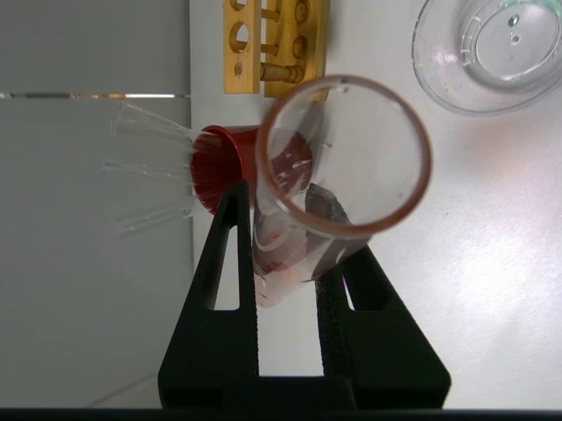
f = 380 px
[request] The point at [534, 365] and the point at [36, 311]: which is further from the camera?
[reply] Of the two, the point at [534, 365] and the point at [36, 311], the farther is the point at [36, 311].
[request] what is distance of the point at [71, 391] to the camera
[reply] Relative to the camera, the point at [71, 391] sits at a depth of 47.7 cm.
[request] Tell me the distance from the viewpoint to the point at [44, 325].
[reply] The point at [44, 325] has a depth from the camera of 43.2 cm.
[request] distance from camera to the point at [25, 199]?
[reply] The range from the camera to the point at [25, 199] is 38.6 cm.
[request] how far away is the point at [54, 75] from the camera in this shot
[reply] The depth of the point at [54, 75] is 37.9 cm.
